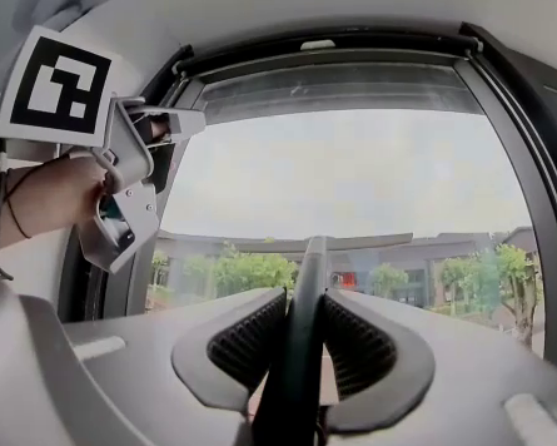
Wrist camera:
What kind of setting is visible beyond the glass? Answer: An outdoor area with green trees and low buildings under a pale sky is visible beyond the glass.
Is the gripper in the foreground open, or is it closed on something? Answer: The gripper is closed on an object held between its two fingers.
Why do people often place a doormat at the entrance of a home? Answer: A doormat allows people to wipe dirt and moisture from their shoes before they enter.
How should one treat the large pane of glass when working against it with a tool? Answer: One should apply only light, even pressure and keep hard edges away from the glass to avoid scratching or cracking it.
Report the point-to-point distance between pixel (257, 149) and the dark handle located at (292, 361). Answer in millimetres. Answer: 401 mm
